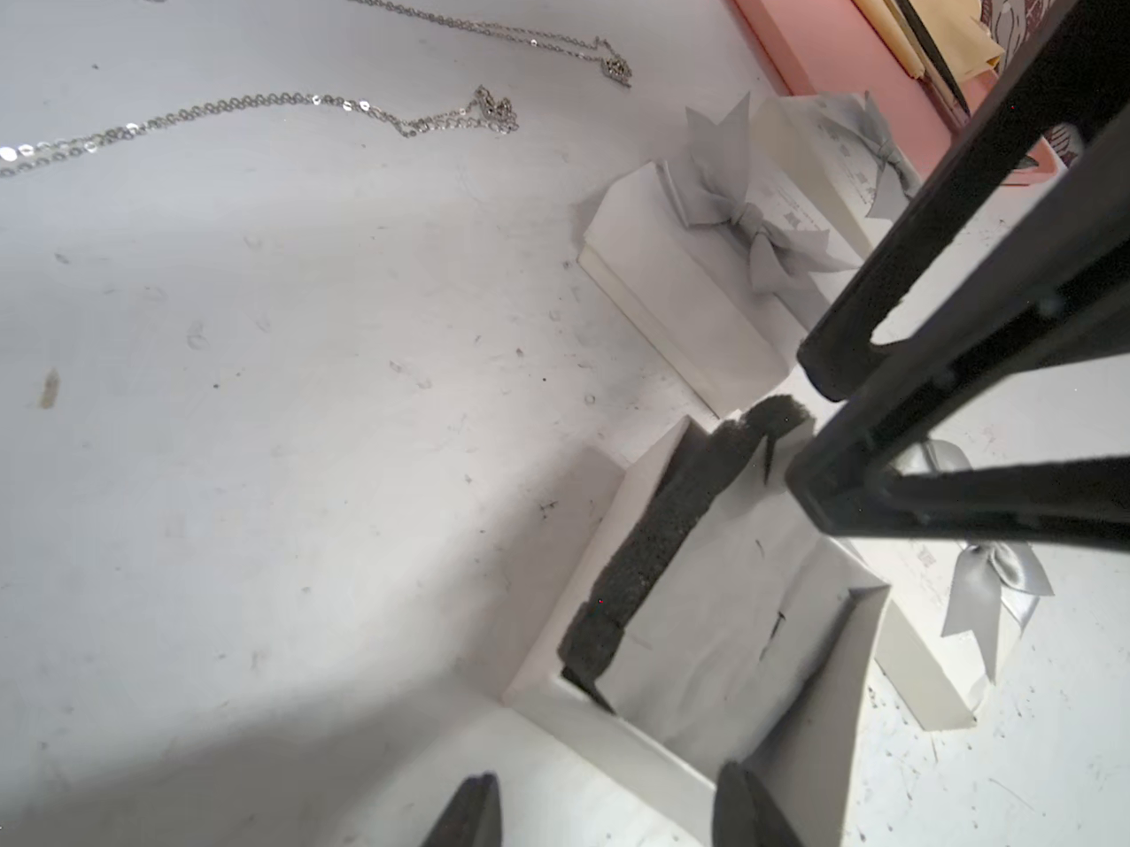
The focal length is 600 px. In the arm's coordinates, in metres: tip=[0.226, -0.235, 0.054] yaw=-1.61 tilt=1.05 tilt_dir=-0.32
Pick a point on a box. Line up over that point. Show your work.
Box: pixel (725, 331)
Where the gripper would land: (517, 806)
Error right in the picture ≈ 0.047 m
Error up in the picture ≈ 0.120 m
Picture right, in the arm's axes = (cos(yaw), sin(yaw)) = (cos(-1.61), sin(-1.61)) = (-0.039, -0.999)
Picture up, in the arm's axes = (-sin(yaw), cos(yaw)) = (0.999, -0.039)
Move = error right × picture right + error up × picture up = 0.047 × (-0.039, -0.999) + 0.120 × (0.999, -0.039) = (0.118, -0.052) m
Target = tip + move = (0.226, -0.235) + (0.118, -0.052) = (0.344, -0.287) m
Distance to move = √(0.118² + (-0.052)²) = 0.129 m
Lined up before the move (within 0.02 m)? 0.129 ≥ 0.02, so no
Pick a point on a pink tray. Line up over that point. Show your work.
Pink tray: pixel (819, 40)
Where the gripper would land: (517, 806)
Error right in the picture ≈ 0.160 m
Error up in the picture ≈ 0.392 m
Picture right, in the arm's axes = (cos(yaw), sin(yaw)) = (cos(-1.61), sin(-1.61)) = (-0.039, -0.999)
Picture up, in the arm's axes = (-sin(yaw), cos(yaw)) = (0.999, -0.039)
Move = error right × picture right + error up × picture up = 0.160 × (-0.039, -0.999) + 0.392 × (0.999, -0.039) = (0.385, -0.175) m
Target = tip + move = (0.226, -0.235) + (0.385, -0.175) = (0.611, -0.410) m
Distance to move = √(0.385² + (-0.175)²) = 0.423 m
Lined up before the move (within 0.02 m)? 0.423 ≥ 0.02, so no
